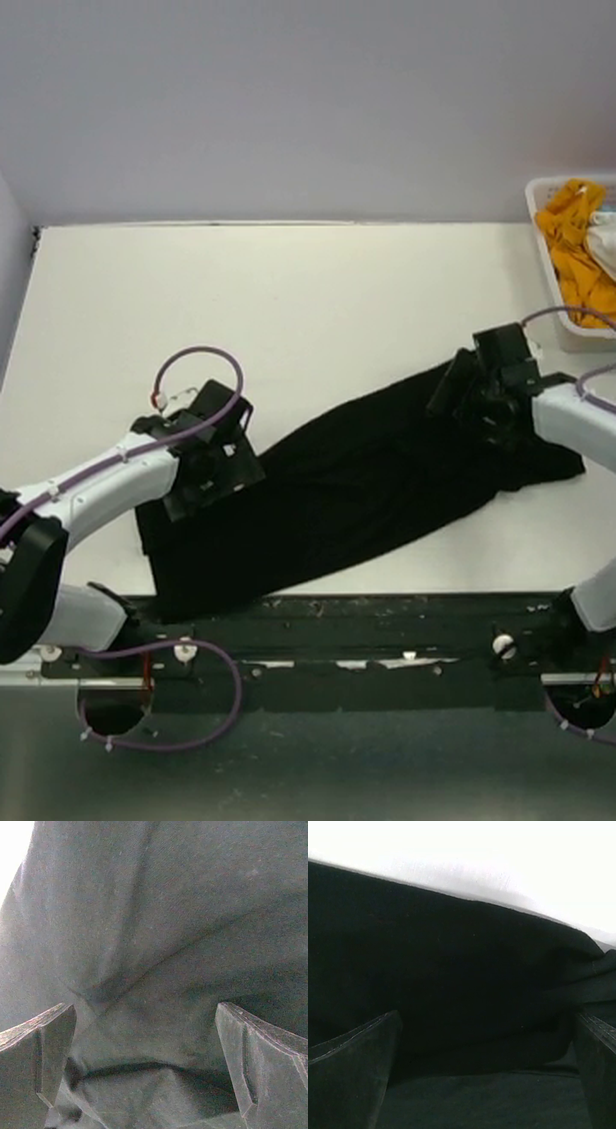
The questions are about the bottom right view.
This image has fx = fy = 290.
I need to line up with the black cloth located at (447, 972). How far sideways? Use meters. left by 0.019 m
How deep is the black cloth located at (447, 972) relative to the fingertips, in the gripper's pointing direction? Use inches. about 0.5 in
